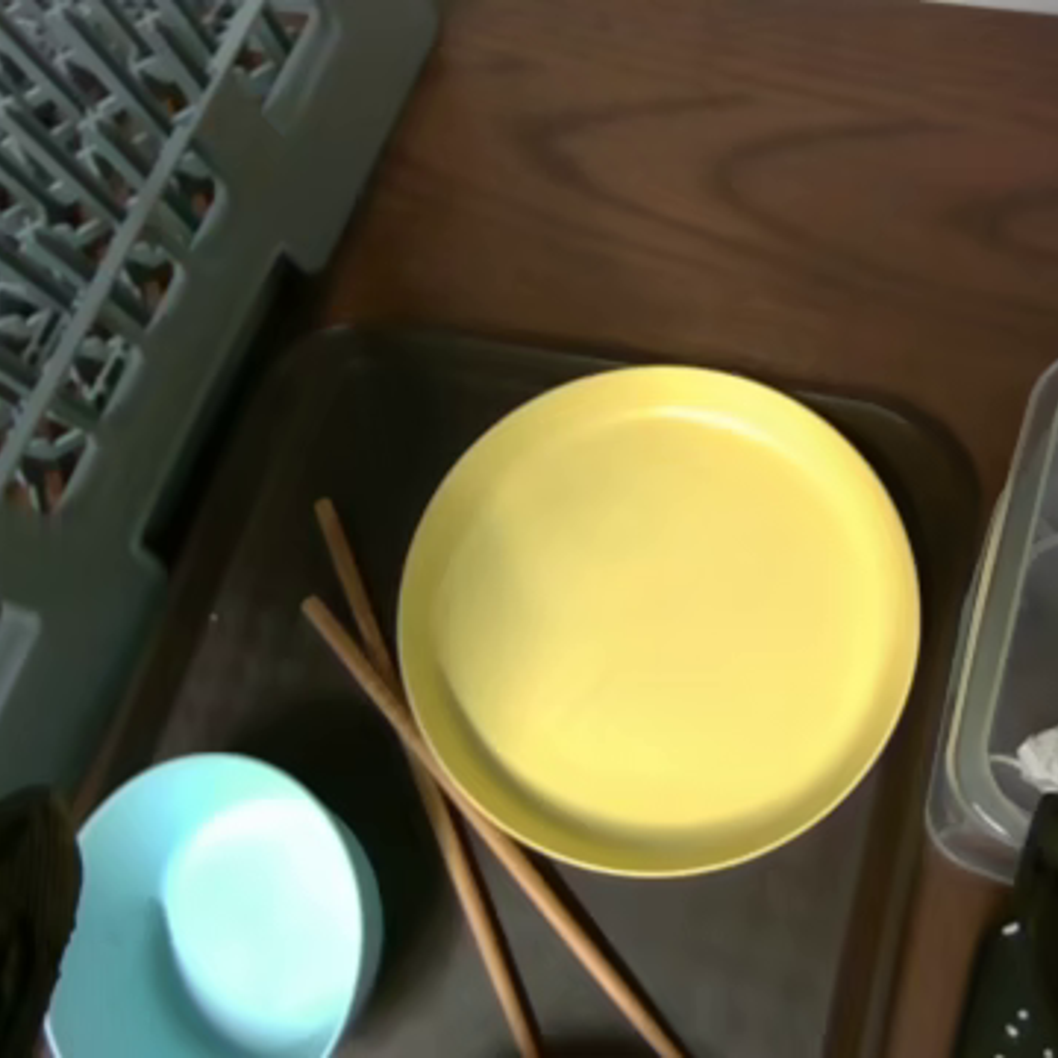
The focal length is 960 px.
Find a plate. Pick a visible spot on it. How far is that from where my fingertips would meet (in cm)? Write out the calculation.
Where the fingertips would meet: pixel (533, 875), depth ≈ 9.5 cm
Plate: pixel (656, 586), depth ≈ 35.9 cm
Forward = object depth - fingertip depth = 35.9 - 9.5 = 26.4 cm
Right of the fingertips ≈ 4.6 cm
Down from the fingertips ≈ -1.2 cm
Straight-line distance = sqrt(forward^2 + right^2 + down^2) = sqrt(26.4^2 + 4.6^2 + (-1.2)^2) = 26.8 cm
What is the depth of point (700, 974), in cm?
31.5
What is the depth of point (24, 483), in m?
0.346
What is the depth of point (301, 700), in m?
0.381
